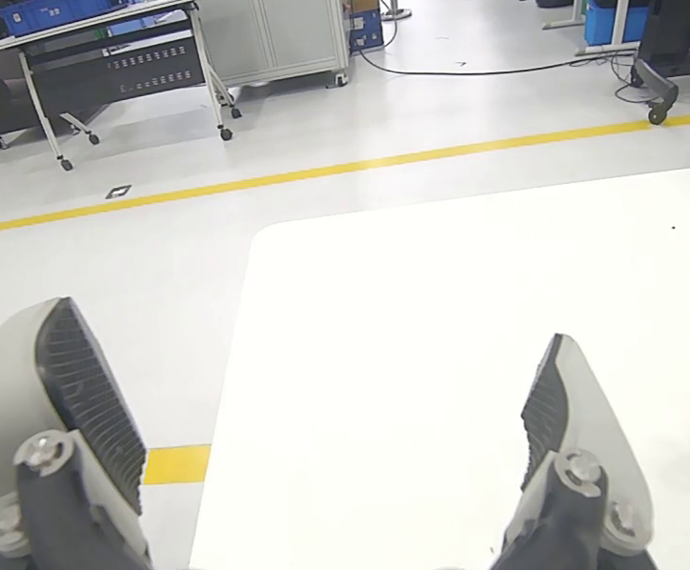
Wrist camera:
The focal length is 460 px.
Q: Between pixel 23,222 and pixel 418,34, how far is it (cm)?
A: Best guess: 320.2 centimetres.
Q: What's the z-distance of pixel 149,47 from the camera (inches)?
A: It's roughly 105.2 inches from the lens.
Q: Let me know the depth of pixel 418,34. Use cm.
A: It's about 379.6 centimetres away.
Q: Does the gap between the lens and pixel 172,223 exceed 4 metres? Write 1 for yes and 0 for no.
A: 0
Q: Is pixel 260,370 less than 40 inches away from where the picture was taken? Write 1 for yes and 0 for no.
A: 1
